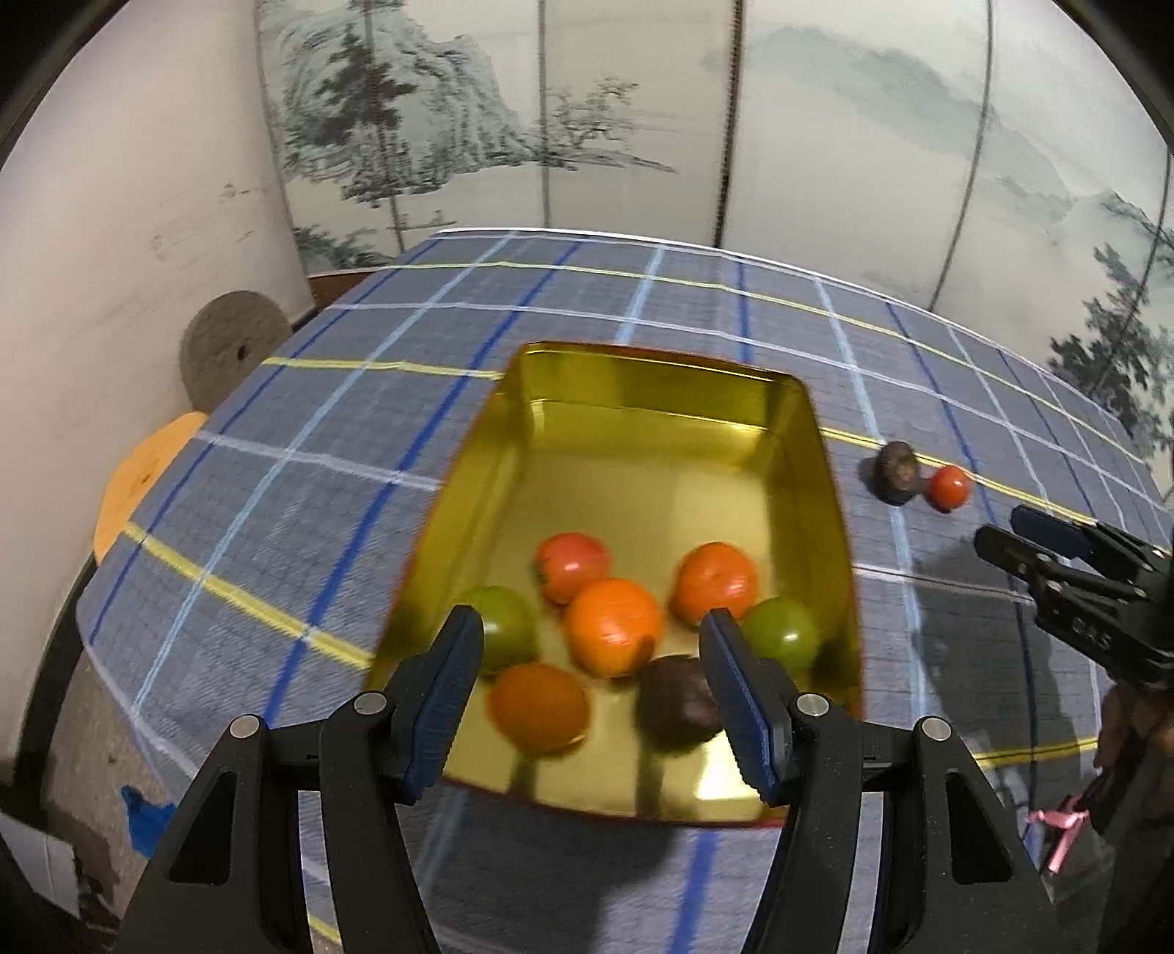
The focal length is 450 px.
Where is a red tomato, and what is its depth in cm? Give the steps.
Location: (573, 566)
Edge pixels: (539, 584), (600, 541)
Size in pixels = √((600 - 539)² + (584 - 541)²) = 75 px
Actual size ≈ 3.3 cm
Distance from the camera = focal length · actual size / size in pixels = 450 · 3.3 / 75 = 19.8 cm
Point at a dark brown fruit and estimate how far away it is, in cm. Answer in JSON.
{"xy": [676, 701], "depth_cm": 15.0}
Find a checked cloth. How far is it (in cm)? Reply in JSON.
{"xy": [331, 412], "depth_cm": 30.3}
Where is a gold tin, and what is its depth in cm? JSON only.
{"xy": [830, 514], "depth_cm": 19.0}
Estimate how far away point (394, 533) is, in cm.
23.2
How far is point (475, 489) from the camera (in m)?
0.23
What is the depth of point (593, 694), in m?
0.18
